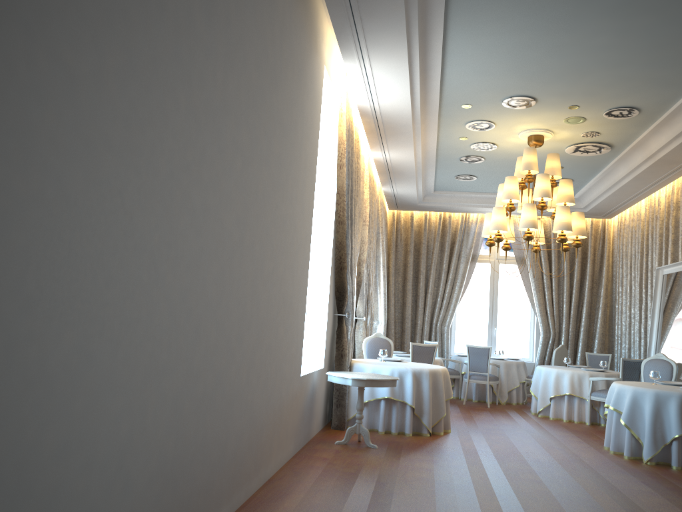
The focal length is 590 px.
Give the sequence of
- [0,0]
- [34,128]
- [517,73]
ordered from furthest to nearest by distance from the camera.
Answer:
[517,73], [34,128], [0,0]

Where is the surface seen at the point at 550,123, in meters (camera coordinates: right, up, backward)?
(2.94, 1.87, -8.29)

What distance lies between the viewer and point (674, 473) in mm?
6270

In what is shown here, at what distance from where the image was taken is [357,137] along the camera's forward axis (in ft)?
27.6

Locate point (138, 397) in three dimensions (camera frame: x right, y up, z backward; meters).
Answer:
(-0.88, -0.62, -2.58)

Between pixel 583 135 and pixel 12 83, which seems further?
pixel 583 135

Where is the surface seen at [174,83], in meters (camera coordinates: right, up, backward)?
(-0.78, 0.81, -2.76)

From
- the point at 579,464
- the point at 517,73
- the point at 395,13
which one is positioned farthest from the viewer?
the point at 517,73

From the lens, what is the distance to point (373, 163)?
35.6 ft

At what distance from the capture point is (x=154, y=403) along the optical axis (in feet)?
8.97

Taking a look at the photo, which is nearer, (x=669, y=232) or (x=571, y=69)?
(x=571, y=69)

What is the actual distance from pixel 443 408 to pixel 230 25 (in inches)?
223

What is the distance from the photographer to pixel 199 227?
3.15 meters

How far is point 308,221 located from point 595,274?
31.3 feet

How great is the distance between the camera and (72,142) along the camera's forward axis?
2.01 meters

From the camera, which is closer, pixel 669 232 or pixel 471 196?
pixel 669 232

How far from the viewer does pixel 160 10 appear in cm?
259

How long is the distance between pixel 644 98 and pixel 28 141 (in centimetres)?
735

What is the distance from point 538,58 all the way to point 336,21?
240cm

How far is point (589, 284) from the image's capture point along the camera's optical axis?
512 inches

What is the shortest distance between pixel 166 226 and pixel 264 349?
2.00 m

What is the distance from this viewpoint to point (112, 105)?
2.24m

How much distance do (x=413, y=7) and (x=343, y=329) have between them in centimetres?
416
